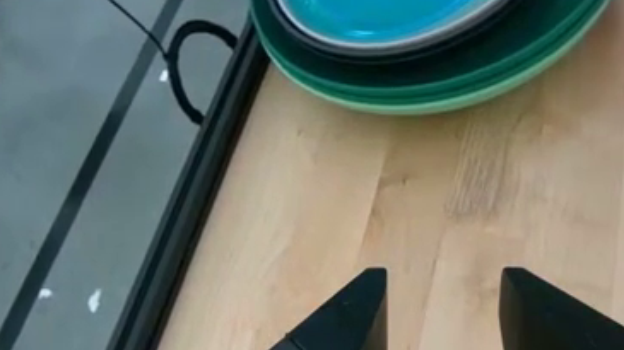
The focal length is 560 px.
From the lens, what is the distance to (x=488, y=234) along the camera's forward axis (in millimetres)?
308

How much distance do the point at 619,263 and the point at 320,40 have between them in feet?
0.72

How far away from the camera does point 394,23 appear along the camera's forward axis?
1.126 feet

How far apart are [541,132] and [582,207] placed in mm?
56

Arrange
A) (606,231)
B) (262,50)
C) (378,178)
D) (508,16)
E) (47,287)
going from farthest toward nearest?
(47,287) → (262,50) → (378,178) → (508,16) → (606,231)

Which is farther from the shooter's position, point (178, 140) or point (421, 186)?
point (178, 140)

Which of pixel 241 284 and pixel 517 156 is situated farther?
pixel 241 284

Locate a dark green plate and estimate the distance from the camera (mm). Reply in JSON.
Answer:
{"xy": [530, 38], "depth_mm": 302}

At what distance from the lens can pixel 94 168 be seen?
74.62 inches

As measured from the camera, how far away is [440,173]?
1.115ft

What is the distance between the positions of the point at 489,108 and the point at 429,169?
5.7cm

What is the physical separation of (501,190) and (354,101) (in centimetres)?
10.4

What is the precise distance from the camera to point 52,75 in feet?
7.29

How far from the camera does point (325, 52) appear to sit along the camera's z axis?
0.35 meters

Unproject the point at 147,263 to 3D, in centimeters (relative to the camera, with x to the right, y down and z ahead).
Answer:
(-10.5, 5.8, 37.7)

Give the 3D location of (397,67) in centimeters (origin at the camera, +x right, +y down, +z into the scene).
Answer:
(5.2, -6.4, 33.2)

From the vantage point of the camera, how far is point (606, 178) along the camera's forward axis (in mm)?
295

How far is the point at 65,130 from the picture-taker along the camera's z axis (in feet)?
6.70
